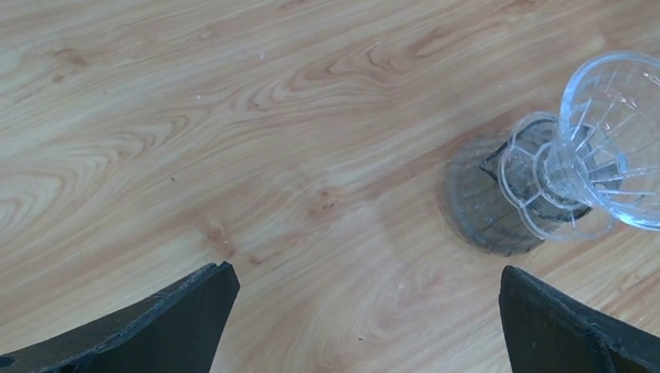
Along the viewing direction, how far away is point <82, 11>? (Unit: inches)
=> About 15.7 inches
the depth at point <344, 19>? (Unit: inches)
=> About 17.2 inches
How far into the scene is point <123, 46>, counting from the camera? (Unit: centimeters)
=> About 39.8 centimeters
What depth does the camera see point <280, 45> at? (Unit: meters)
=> About 0.421 meters
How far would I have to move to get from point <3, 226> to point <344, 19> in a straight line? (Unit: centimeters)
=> About 31.4 centimeters
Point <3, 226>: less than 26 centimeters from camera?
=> No
